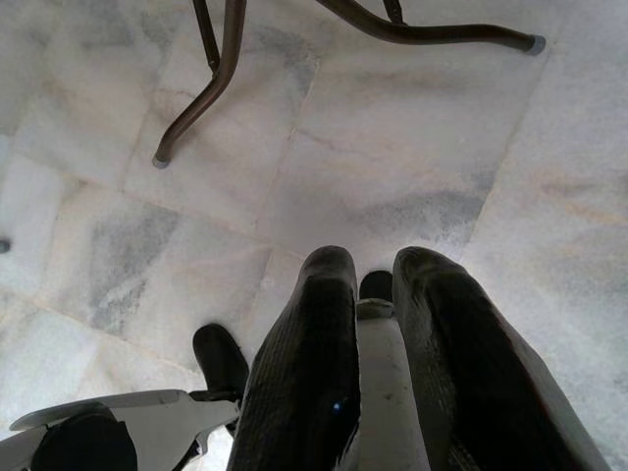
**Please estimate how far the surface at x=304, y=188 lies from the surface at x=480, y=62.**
13.6 in

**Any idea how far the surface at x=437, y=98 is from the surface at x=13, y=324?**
35.2 in

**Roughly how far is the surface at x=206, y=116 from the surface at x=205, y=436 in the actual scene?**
20.6 in

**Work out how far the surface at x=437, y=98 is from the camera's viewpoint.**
25.0 in

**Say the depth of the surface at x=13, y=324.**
30.3 in

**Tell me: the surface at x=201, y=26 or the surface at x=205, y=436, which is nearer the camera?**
the surface at x=205, y=436

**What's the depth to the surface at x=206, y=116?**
28.2 in

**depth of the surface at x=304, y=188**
26.2 in

